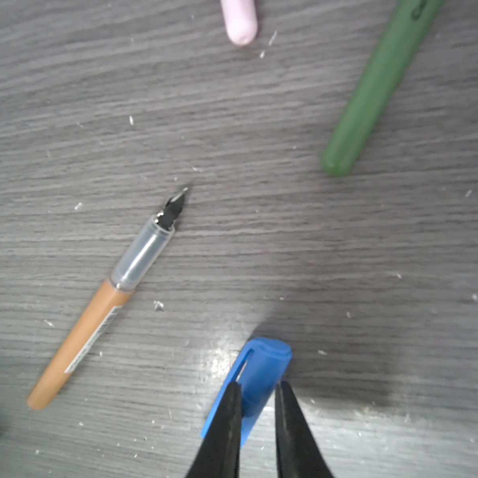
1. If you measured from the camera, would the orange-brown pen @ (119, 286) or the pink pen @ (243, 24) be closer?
The pink pen
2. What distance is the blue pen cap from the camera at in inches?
3.8 inches
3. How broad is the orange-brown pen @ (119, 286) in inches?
0.4 inches
